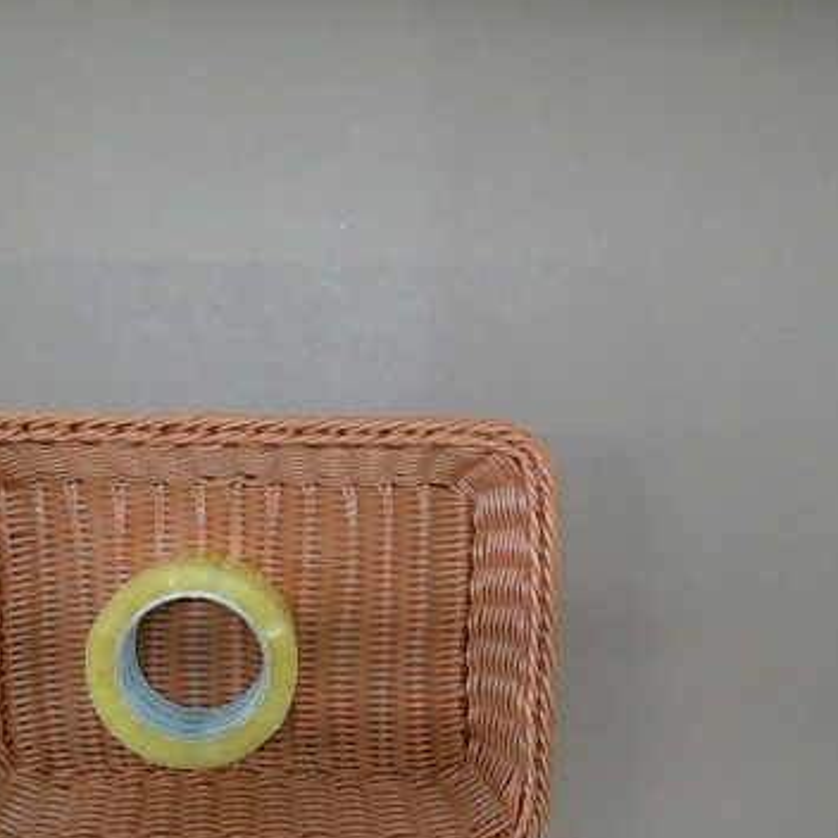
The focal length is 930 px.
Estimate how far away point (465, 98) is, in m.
0.510
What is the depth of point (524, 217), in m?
0.520
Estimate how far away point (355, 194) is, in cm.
51.5
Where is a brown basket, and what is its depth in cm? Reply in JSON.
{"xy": [403, 532], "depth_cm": 53.1}
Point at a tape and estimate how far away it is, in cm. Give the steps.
Position in the image: (170, 734)
Opposite edges: (86, 661), (296, 661)
Span in the image = 296 − 86 = 210 px
Physical span ≈ 11.0 cm
Distance from the camera = focal length × physical span / span in the image = 930 × 11.0 / 210 = 48.7 cm
